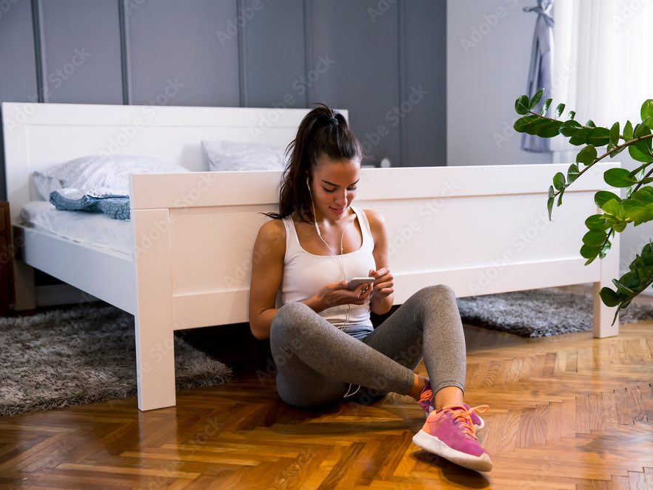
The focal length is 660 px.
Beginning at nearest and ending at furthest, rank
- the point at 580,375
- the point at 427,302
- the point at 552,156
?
the point at 427,302 < the point at 580,375 < the point at 552,156

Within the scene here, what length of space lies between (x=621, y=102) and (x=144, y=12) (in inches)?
107

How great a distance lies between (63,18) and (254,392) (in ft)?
8.62

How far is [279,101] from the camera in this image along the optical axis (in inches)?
165

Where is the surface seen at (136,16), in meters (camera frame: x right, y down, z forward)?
(-1.09, -1.30, 3.77)

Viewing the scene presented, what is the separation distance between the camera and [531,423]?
65.1 inches

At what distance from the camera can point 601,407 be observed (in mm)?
1768

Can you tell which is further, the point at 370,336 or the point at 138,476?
the point at 370,336

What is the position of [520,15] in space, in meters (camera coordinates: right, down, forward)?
(1.26, -1.49, 4.25)

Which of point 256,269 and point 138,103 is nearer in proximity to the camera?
point 256,269

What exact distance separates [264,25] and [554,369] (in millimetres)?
2912

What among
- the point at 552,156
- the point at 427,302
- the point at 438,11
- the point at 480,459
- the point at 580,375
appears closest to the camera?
the point at 480,459

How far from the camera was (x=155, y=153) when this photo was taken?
12.3 ft

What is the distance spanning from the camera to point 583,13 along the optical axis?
3698 millimetres

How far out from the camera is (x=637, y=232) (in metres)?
3.58

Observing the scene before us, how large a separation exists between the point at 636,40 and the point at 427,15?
170 cm

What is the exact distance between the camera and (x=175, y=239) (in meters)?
1.83

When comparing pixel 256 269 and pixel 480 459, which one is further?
pixel 256 269

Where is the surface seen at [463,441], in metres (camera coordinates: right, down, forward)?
(0.28, 0.41, 1.35)

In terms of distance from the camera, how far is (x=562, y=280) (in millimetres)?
2449

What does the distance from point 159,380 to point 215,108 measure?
239 centimetres

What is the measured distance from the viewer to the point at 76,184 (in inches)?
123

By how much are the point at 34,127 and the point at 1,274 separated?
79 cm
